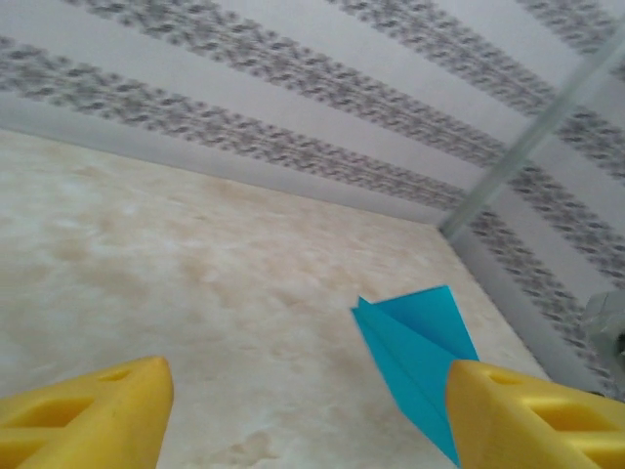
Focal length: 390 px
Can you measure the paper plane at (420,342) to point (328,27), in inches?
19.3 in
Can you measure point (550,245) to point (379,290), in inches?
16.3 in
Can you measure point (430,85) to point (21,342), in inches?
27.3 in
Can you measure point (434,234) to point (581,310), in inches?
12.6 in
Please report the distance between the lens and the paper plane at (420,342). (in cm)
25.4 cm
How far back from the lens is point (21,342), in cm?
32.0 cm
